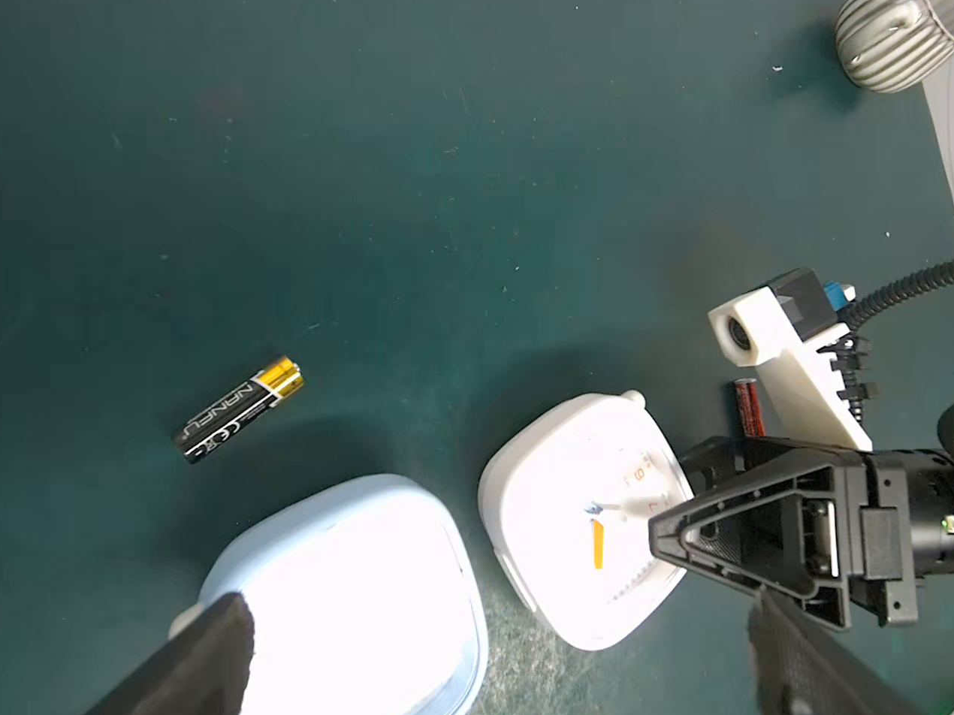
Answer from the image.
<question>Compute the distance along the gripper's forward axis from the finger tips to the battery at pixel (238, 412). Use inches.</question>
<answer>Something like 3.9 in.</answer>
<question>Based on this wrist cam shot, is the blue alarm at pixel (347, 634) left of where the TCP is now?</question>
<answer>Yep</answer>
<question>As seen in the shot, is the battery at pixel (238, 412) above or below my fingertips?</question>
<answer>The battery at pixel (238, 412) appears above the fingertips in the shot.</answer>
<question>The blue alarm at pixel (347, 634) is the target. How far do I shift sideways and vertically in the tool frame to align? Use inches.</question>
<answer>The gripper should go 2.0 in to the left and 2.7 in down.</answer>
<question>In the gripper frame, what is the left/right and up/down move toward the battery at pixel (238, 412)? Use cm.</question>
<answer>The sideways and vertical offset from the gripper's axis to the battery at pixel (238, 412) is 10.0 cm to the left and 2.0 cm down.</answer>
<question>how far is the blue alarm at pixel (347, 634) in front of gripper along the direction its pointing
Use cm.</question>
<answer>About 4.6 cm along the axis.</answer>
